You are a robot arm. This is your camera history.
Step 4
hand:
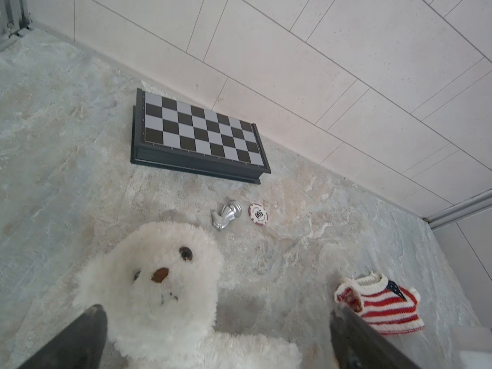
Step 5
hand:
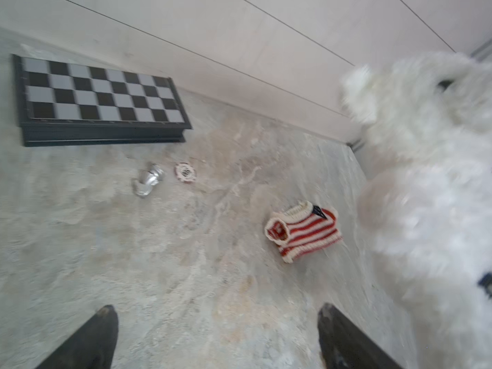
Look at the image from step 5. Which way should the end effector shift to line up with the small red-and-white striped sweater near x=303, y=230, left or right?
right
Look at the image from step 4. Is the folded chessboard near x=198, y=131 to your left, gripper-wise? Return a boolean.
true
